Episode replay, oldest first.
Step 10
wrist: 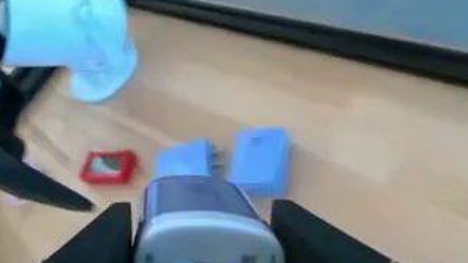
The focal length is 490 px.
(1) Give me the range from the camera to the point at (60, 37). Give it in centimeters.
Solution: 52.7 centimeters.
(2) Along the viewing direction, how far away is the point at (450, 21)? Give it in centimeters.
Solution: 154.2 centimeters.
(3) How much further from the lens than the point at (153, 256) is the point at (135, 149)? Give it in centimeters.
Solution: 45.2 centimeters.
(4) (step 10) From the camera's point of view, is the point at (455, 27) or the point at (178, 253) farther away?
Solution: The point at (455, 27).
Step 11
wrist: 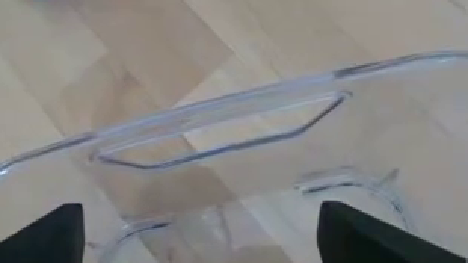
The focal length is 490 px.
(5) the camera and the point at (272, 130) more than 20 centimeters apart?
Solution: Yes.
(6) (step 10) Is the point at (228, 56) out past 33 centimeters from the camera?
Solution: Yes.
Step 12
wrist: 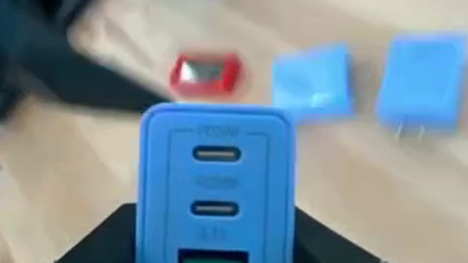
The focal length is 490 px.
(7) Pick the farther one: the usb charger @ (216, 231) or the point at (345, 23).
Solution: The point at (345, 23).
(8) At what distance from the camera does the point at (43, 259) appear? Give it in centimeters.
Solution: 45.3 centimeters.
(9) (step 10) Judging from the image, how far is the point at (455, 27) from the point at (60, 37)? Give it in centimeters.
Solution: 130.5 centimeters.
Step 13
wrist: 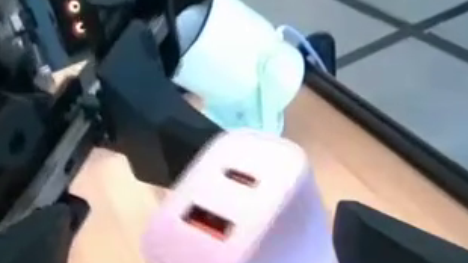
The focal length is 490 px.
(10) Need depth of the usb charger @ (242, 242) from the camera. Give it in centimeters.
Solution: 10.1 centimeters.
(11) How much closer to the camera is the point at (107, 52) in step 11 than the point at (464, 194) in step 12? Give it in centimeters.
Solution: 6.2 centimeters.
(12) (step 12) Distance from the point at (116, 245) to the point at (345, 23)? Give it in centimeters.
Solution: 36.7 centimeters.
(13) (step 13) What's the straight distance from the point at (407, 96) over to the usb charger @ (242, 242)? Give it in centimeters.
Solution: 198.7 centimeters.
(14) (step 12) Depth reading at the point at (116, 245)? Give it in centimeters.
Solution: 8.0 centimeters.
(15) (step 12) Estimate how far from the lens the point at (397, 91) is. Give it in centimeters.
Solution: 33.9 centimeters.
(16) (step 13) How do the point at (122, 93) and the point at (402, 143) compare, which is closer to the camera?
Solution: The point at (122, 93).
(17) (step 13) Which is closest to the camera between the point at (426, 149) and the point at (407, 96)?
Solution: The point at (426, 149).
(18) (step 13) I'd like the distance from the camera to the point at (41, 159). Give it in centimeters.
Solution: 15.2 centimeters.
